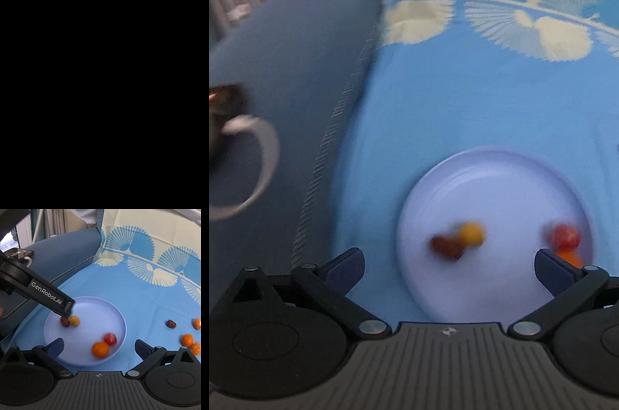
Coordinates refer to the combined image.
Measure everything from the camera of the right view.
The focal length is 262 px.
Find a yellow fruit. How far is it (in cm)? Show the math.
Position in the image: (471, 234)
Opposite edges: (457, 234), (485, 234)
Span in pixels = 485 − 457 = 28 px
Actual span ≈ 2.7 cm
Depth = focal length × actual span ÷ span in pixels = 262 × 2.7 ÷ 28 = 25.3 cm
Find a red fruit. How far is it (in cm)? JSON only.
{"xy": [565, 237], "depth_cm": 24.5}
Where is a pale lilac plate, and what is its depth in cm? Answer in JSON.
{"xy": [494, 178], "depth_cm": 28.9}
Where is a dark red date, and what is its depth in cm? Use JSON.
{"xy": [447, 247], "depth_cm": 24.2}
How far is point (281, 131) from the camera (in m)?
0.19
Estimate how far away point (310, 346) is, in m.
0.05
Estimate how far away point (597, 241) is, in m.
0.27
